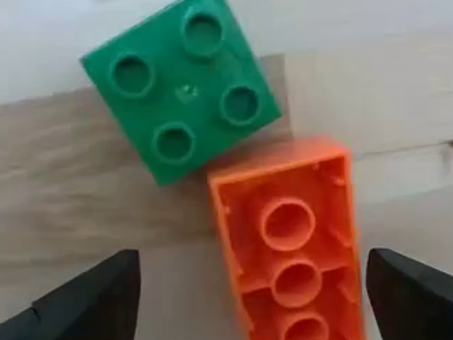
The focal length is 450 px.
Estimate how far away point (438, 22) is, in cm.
11.7
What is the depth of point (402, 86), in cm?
12.1
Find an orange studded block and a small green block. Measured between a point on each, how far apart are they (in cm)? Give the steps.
Orange studded block: pixel (282, 195), depth: about 10.9 cm
Small green block: pixel (174, 73), depth: about 9.2 cm
Gap in the image plane: about 3.5 cm
Depth gap = 10.9 - 9.2 = 1.7 cm
Total distance = sqrt(gap in the image plane^2 + depth gap^2) = sqrt(3.5^2 + 1.7^2) = 3.9 cm
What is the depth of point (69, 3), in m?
0.103
